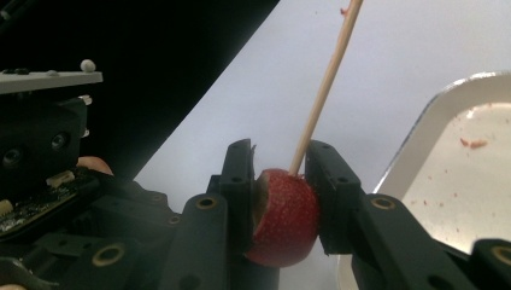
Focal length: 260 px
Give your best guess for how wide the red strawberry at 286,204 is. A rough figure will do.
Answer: Around 2 centimeters.
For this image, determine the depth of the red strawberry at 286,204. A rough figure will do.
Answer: Around 8 centimeters.
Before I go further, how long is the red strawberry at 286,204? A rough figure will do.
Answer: Around 3 centimeters.
